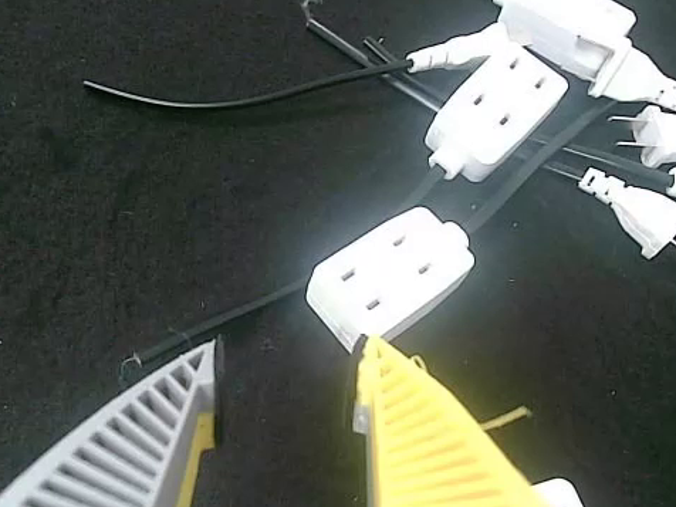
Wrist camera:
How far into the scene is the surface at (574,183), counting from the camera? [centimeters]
That's 25.7 centimeters.
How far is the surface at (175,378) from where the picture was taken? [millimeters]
111 millimeters, roughly.
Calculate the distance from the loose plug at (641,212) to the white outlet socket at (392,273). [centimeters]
Close to 10.4 centimeters.
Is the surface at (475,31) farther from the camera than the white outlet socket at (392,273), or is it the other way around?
Looks like the surface at (475,31).
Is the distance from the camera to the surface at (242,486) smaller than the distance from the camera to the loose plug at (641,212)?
Yep
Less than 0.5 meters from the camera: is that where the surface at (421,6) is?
Yep
